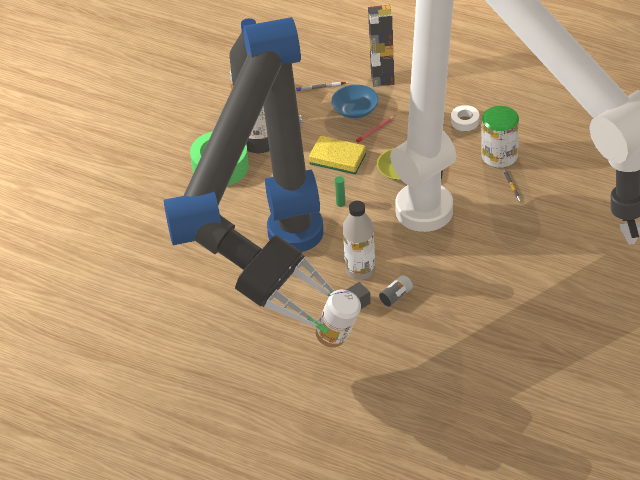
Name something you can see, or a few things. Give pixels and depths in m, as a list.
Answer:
- battery (395, 290): 3.840 m
- cylinder (340, 191): 4.016 m

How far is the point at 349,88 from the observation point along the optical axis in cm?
425.7

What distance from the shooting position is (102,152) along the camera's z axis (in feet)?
13.758

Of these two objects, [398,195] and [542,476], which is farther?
[398,195]

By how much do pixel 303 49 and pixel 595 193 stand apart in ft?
2.474

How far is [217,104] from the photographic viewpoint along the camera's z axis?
4278mm

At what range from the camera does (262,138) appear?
13.578 ft

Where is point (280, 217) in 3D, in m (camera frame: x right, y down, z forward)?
(-0.076, -0.043, 3.903)

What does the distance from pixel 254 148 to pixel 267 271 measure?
24.79 inches

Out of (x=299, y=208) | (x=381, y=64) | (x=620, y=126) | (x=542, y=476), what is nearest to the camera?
(x=620, y=126)

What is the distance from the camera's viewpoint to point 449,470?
357.6 centimetres

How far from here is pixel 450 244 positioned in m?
3.959

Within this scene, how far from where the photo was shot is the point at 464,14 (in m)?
4.441

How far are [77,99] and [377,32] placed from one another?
66.1 centimetres

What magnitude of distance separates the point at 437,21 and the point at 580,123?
2.267 ft

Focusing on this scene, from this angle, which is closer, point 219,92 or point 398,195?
point 398,195

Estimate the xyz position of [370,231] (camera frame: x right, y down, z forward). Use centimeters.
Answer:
(9.6, -1.6, 382.8)

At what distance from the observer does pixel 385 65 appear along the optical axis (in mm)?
4250
